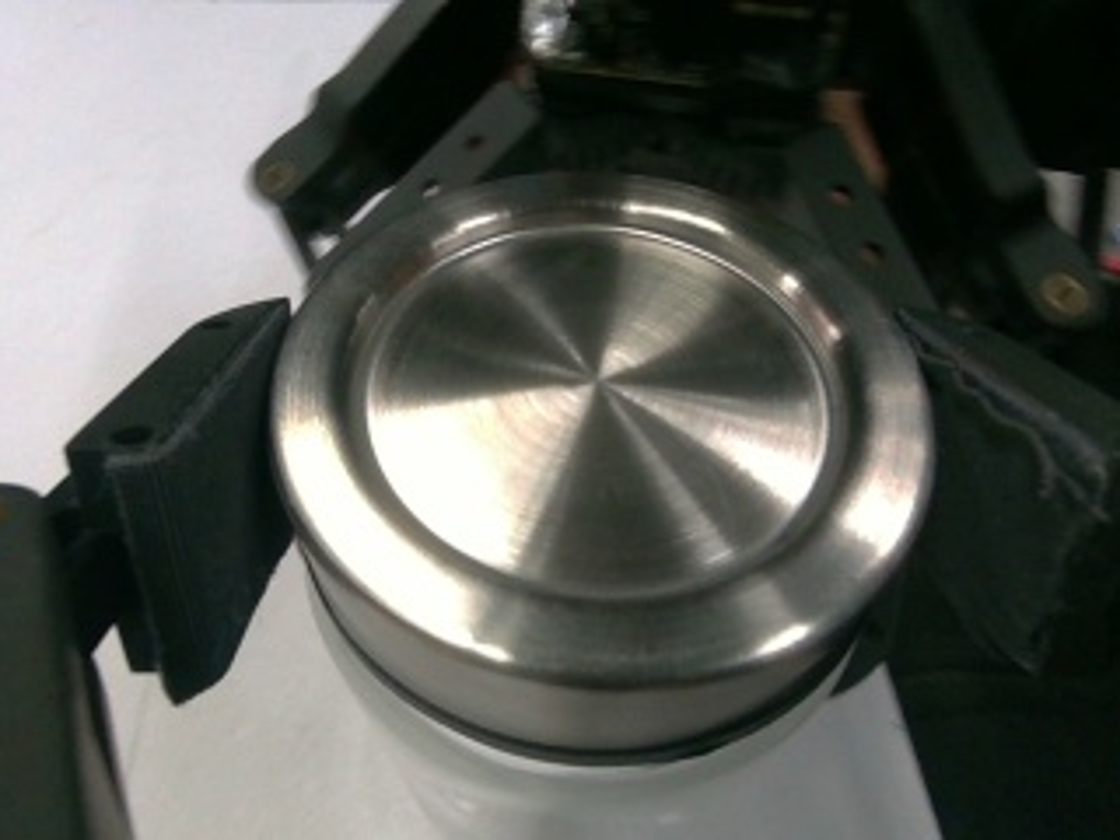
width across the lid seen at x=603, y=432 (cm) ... 6.8
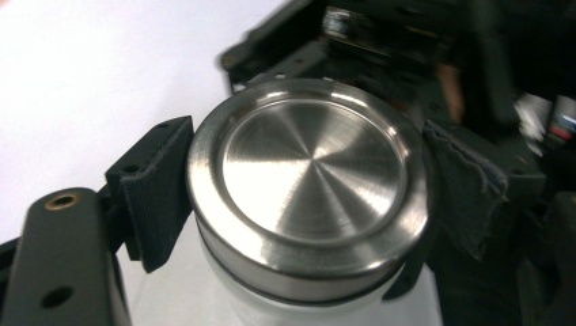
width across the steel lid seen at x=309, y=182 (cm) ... 6.5
